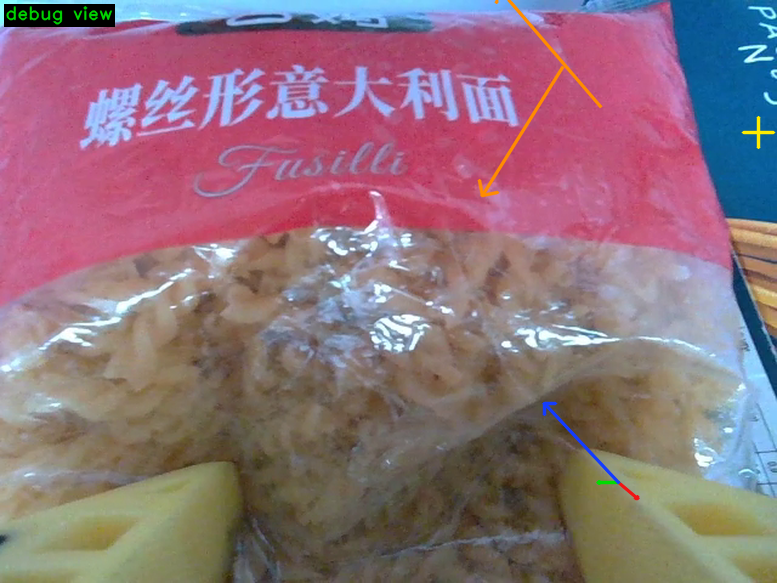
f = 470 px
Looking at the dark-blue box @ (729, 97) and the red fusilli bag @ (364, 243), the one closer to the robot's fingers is the red fusilli bag.
